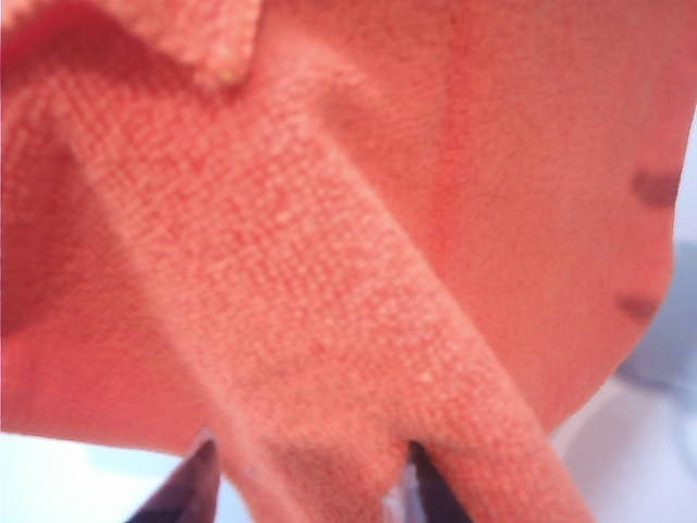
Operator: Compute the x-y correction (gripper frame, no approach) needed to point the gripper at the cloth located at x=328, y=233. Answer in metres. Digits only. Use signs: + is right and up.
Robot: [0.004, 0.045]
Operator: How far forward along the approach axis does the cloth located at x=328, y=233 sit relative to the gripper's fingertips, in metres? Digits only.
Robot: 0.007
